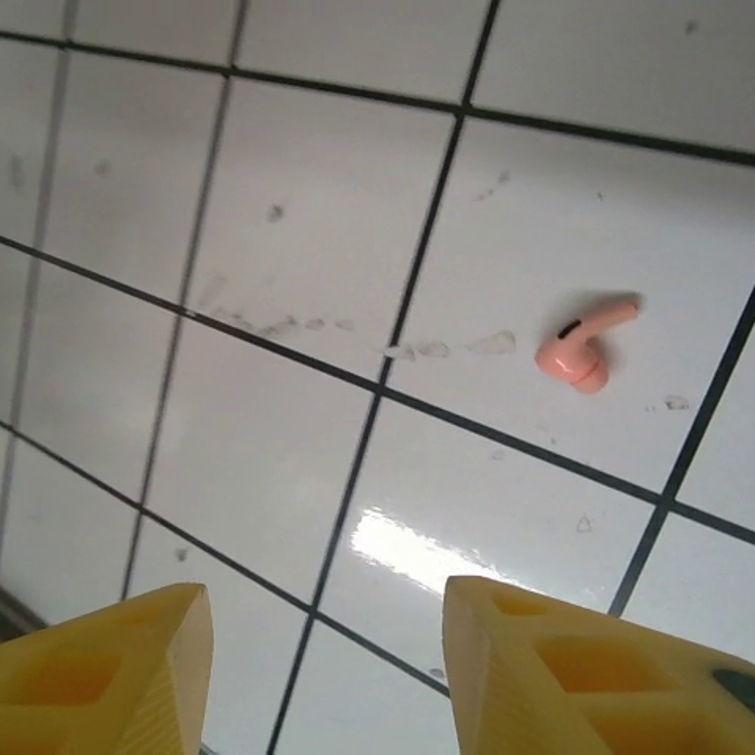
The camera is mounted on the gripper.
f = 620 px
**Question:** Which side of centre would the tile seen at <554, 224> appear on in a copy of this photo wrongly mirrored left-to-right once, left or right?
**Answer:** left

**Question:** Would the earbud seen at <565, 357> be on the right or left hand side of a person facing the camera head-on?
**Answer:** left

